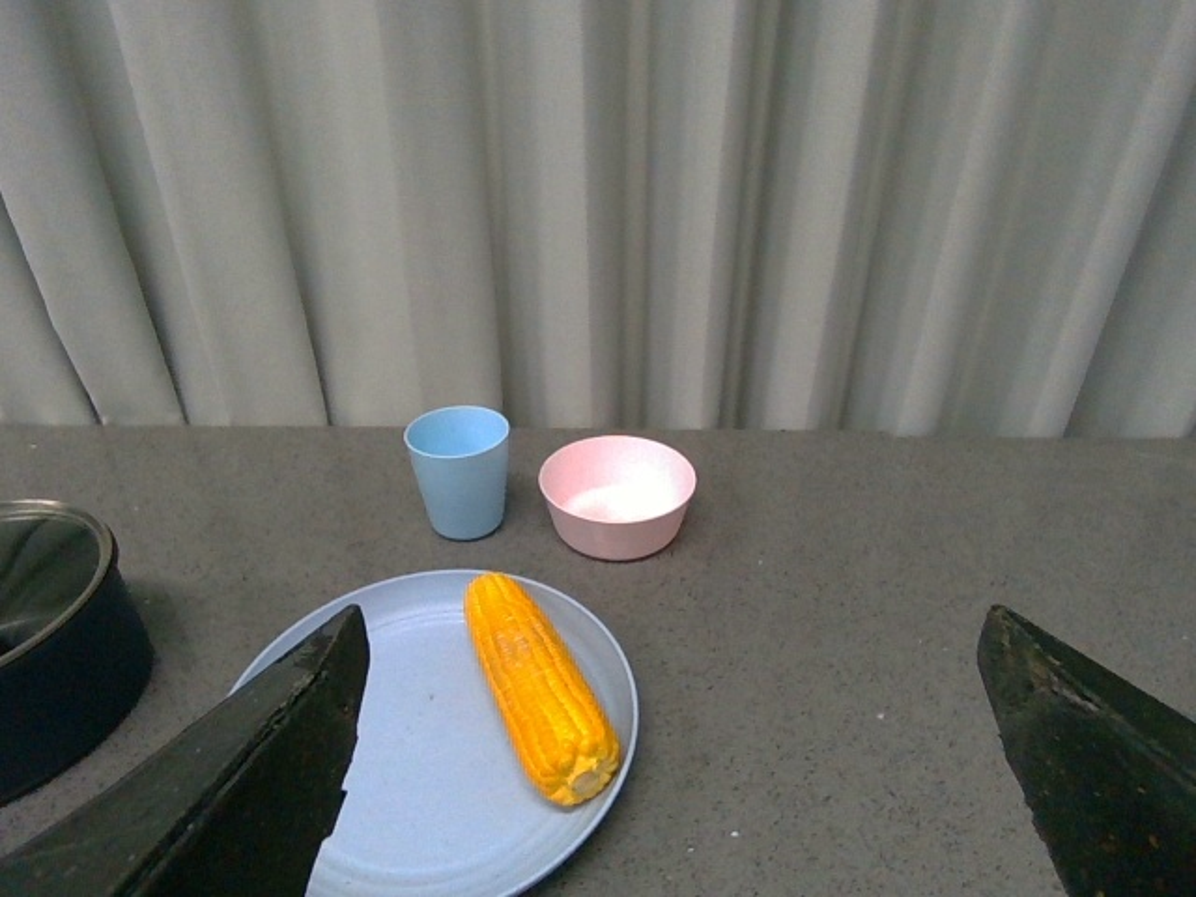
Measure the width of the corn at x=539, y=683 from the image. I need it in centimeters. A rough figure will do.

About 5 centimeters across.

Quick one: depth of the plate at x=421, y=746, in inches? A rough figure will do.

The depth is 16 inches.

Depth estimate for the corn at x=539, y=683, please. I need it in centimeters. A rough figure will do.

That's 39 centimeters.

